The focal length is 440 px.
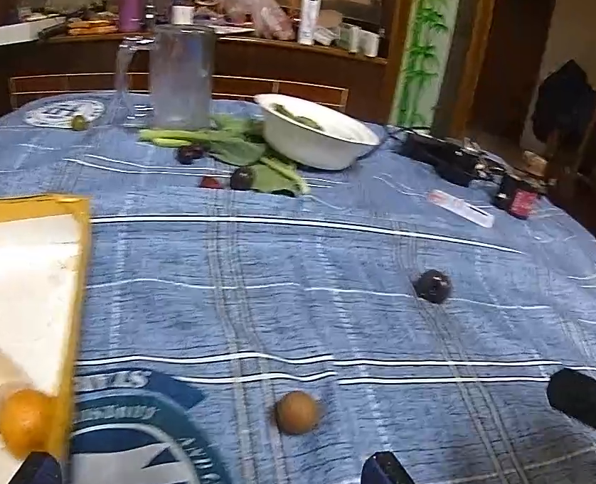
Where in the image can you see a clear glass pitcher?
(180, 74)

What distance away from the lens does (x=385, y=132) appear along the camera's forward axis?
725 mm

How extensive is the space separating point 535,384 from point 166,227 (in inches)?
11.90

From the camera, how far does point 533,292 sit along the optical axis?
387 mm

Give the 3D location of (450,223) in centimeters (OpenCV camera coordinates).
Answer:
(16.7, -2.6, 46.0)

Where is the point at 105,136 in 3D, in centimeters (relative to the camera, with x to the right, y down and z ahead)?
(-23.5, -14.4, 51.0)

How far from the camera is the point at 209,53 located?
500mm

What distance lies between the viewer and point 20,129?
1.648 feet

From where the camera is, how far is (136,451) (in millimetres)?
172

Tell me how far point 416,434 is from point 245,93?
1085 mm

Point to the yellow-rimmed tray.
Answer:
(72, 298)

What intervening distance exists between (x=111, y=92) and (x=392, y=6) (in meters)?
0.859

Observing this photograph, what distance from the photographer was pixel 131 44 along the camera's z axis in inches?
18.14

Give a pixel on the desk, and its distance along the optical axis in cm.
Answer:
(356, 256), 36.3 cm

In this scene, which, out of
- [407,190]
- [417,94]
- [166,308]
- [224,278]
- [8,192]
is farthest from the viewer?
[417,94]

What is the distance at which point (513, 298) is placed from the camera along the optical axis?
0.368 m

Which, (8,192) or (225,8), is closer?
(8,192)

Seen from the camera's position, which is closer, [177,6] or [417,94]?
[177,6]

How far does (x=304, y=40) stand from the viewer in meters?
1.128

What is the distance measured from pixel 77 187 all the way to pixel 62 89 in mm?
924
